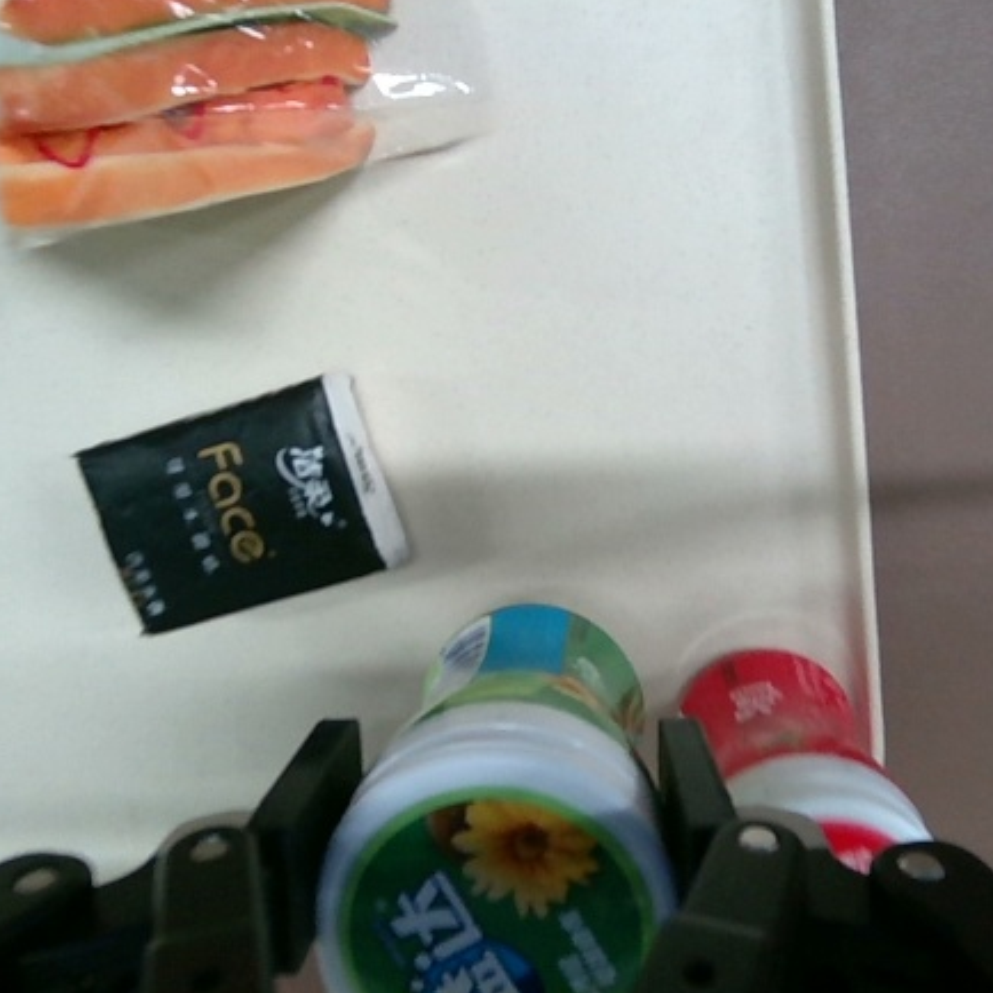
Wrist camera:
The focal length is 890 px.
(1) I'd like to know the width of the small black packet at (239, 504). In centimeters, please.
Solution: 7.3 centimeters
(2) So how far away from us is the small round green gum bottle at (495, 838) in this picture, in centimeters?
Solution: 12.3 centimeters
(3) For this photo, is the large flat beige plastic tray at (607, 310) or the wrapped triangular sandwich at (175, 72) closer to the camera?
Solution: the wrapped triangular sandwich
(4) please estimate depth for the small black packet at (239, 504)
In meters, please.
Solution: 0.234 meters
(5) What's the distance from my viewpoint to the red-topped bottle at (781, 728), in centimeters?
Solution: 21.4 centimeters
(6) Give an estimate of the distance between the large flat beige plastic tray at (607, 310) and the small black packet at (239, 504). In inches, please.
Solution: 4.4 inches
